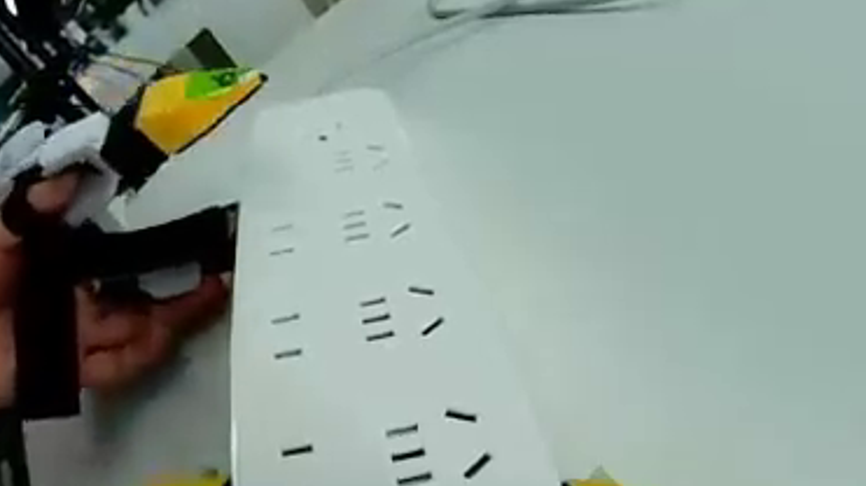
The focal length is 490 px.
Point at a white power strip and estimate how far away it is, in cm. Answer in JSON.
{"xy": [395, 482], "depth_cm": 10.1}
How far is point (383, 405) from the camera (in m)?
0.119
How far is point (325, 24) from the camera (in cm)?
45.0
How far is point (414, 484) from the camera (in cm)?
10.1
